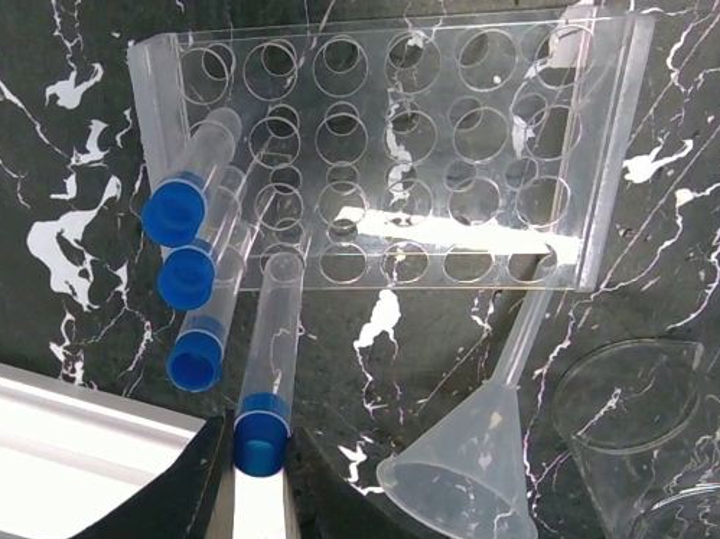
If I poke the right side of the funnel, as seen in the image, does it move closer to the blue cap at (192, 366)?
=> yes
If the blue cap at (192, 366) were pushed sideways until it fit snugly against the funnel, which way would it travel in the photo, left or right?
=> right
If you scatter-plot the objects' pixel coordinates on matplotlib's default y-up axes without inverting them, which of the blue cap at (192, 366) or the funnel is plotted higher?
=> the funnel
If the items were numbered upward starting from the bottom of the picture, which of the funnel or the blue cap at (192, 366) gets the smaller number?
=> the funnel
